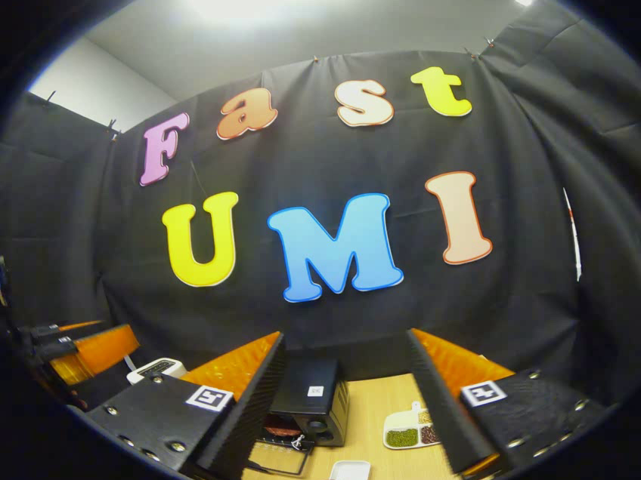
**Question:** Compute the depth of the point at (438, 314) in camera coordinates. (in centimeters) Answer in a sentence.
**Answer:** The camera is separated from the point at (438, 314) by 62.2 cm.

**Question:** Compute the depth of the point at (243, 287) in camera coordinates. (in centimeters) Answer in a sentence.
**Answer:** The camera is separated from the point at (243, 287) by 70.9 cm.

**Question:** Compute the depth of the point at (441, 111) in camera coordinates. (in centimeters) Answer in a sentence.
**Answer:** The camera is separated from the point at (441, 111) by 65.2 cm.

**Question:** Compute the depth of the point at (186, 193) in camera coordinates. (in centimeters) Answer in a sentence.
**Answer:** The camera is separated from the point at (186, 193) by 75.1 cm.

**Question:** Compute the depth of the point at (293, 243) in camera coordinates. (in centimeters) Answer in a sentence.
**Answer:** The camera is separated from the point at (293, 243) by 69.4 cm.

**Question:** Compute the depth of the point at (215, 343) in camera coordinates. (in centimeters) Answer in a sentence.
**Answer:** The camera is separated from the point at (215, 343) by 71.1 cm.

